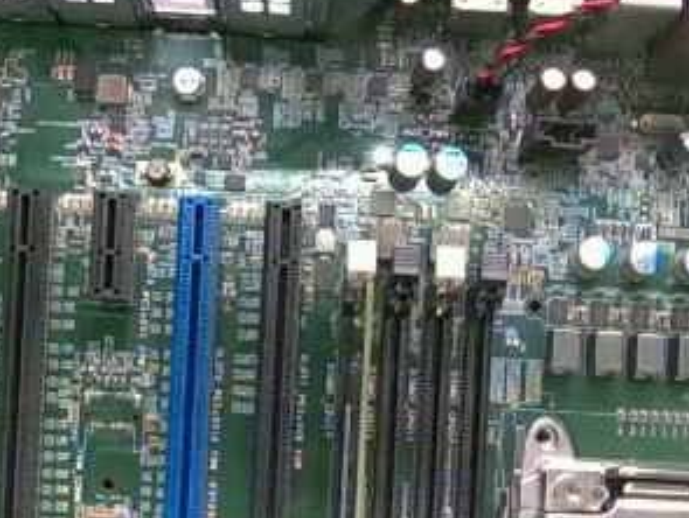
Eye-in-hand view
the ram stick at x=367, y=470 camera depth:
22.2 cm.
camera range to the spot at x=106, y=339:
22.4 cm.
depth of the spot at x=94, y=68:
23.3 cm.
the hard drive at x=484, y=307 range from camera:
Not in view.
